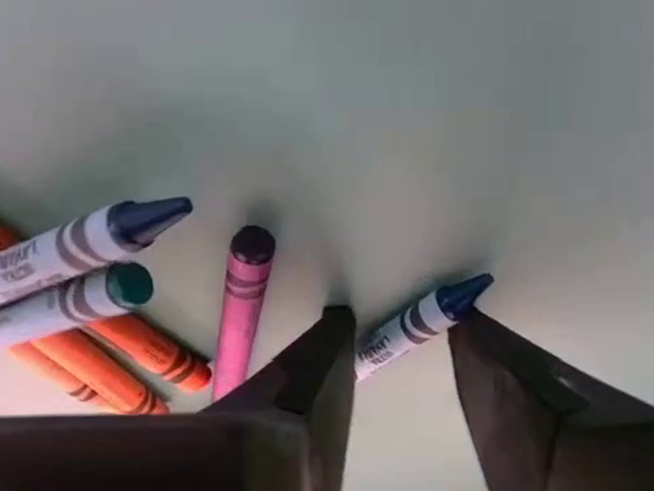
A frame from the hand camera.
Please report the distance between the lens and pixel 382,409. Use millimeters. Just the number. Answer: 129
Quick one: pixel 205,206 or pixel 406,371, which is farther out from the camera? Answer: pixel 406,371
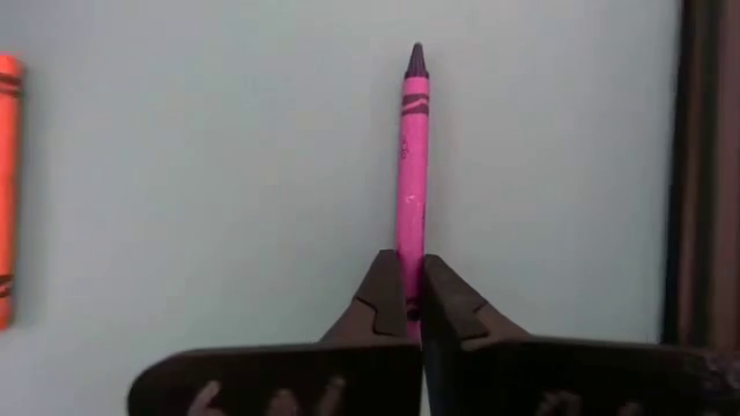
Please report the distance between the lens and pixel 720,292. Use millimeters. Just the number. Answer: 103
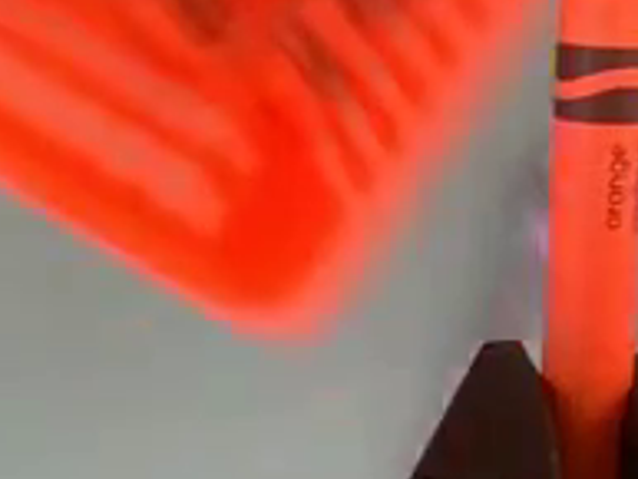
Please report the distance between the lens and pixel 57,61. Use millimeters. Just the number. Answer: 168
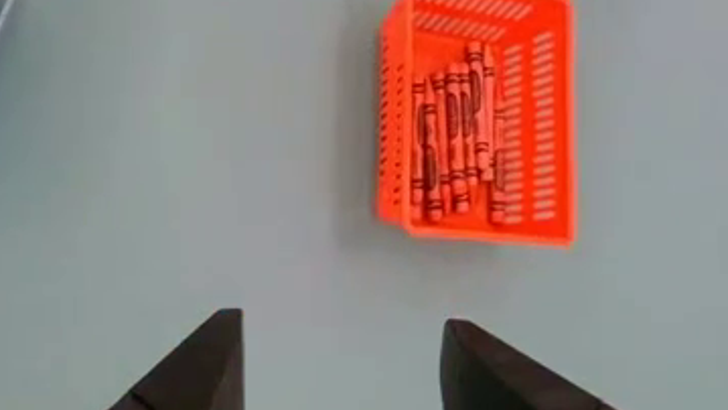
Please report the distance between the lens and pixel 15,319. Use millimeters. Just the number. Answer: 307
